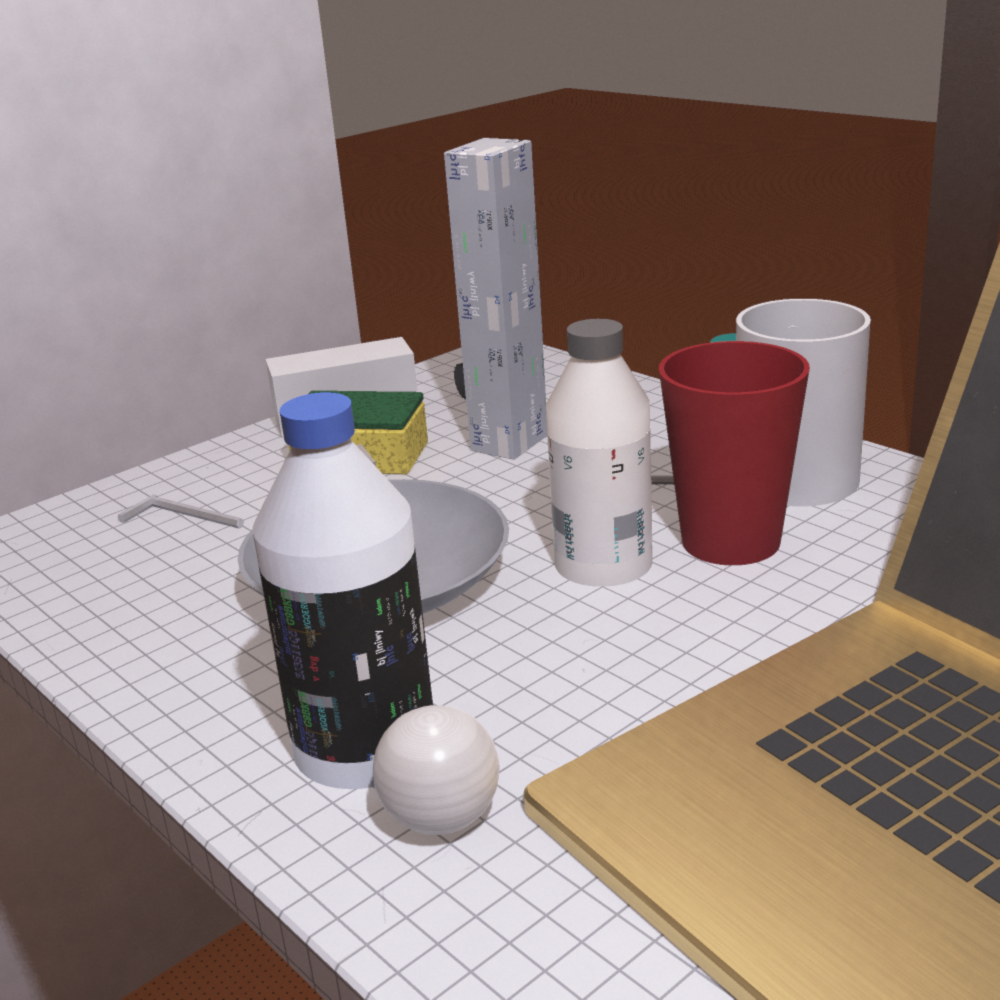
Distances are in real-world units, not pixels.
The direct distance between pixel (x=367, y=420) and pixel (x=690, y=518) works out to 249 mm.
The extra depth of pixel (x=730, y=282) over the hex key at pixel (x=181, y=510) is 2662 mm.
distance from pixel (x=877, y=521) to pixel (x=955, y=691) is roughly 194 mm
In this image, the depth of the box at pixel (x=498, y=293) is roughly 825 mm.
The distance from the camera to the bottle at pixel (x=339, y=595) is 525 mm.
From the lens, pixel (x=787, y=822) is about 515 mm away.
